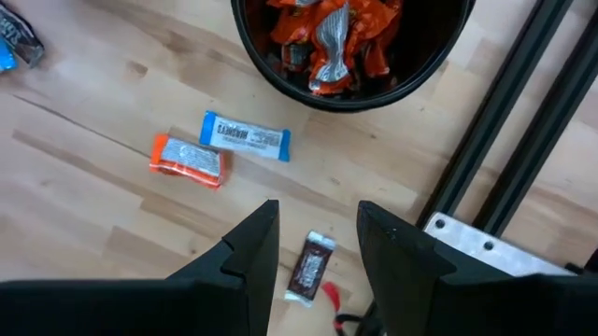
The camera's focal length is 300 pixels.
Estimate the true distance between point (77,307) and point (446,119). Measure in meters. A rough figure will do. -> Approximately 0.33 m.
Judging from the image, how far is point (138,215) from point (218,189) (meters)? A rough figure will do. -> Approximately 0.10 m.
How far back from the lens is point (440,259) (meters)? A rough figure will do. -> Approximately 0.06 m.
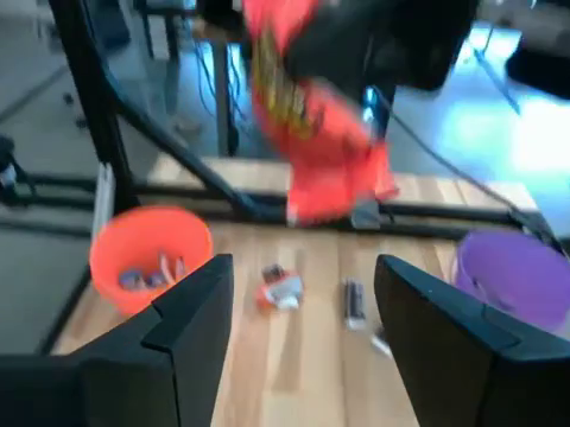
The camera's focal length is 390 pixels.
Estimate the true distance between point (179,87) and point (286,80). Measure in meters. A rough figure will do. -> Approximately 2.22 m.
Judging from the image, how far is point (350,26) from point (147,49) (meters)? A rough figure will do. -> Approximately 1.87 m.
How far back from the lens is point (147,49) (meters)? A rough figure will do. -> Approximately 1.72 m.
